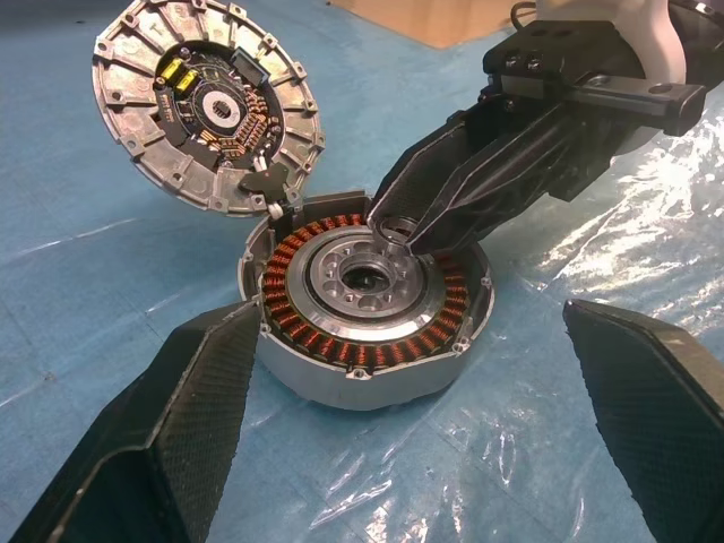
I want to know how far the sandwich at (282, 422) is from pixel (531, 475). No sandwich in view, so I can't say.
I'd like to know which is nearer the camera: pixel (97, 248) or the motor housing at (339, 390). I'd say the motor housing at (339, 390).
